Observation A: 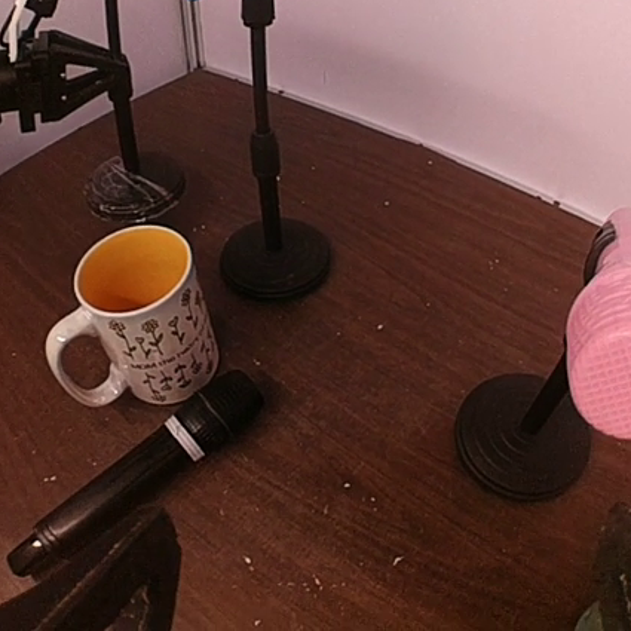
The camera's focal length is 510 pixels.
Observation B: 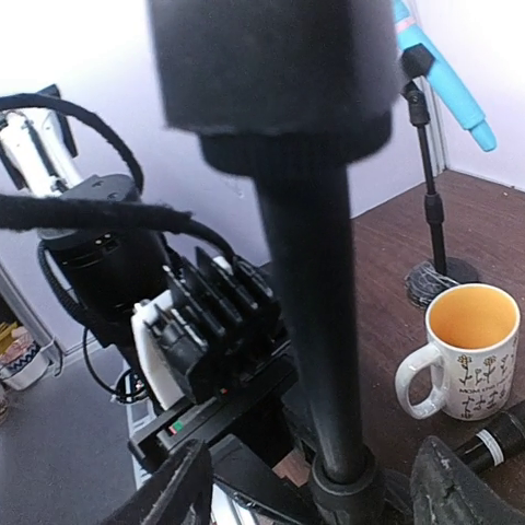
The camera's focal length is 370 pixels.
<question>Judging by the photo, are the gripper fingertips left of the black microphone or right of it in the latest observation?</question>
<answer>Left</answer>
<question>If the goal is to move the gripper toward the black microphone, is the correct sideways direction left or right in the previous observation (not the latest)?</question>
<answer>Left</answer>
